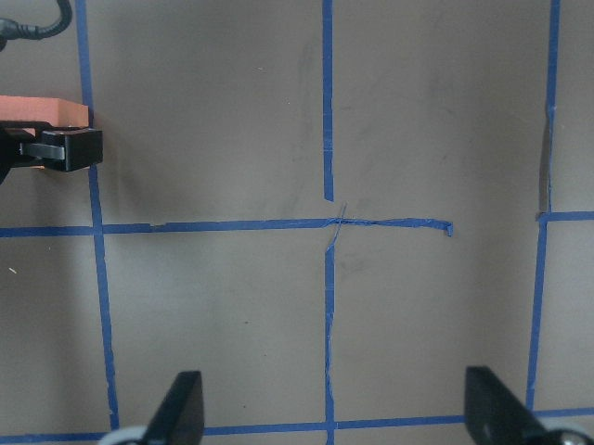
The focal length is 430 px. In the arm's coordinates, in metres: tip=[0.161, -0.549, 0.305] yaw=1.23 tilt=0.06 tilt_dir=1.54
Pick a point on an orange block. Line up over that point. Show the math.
Orange block: at (57, 111)
Where the gripper would land: (297, 253)
Offset right in the image ≈ -0.209 m
Offset up in the image ≈ 0.141 m
Image right, in the arm's axes = (cos(yaw), sin(yaw)) = (cos(1.23), sin(1.23)) = (0.334, 0.942)
Image up, in the arm's axes = (-sin(yaw), cos(yaw)) = (-0.942, 0.334)
Move = offset right · image right + offset up · image up = -0.209 · (0.334, 0.942) + 0.141 · (-0.942, 0.334) = (-0.203, -0.150) m
Target = tip + move = (0.161, -0.549) + (-0.203, -0.150) = (-0.042, -0.699) m
Length of the move = √((-0.203)² + (-0.150)²) = 0.252 m
Lined up before the move (within 0.02 m)? 0.252 ≥ 0.02, so no
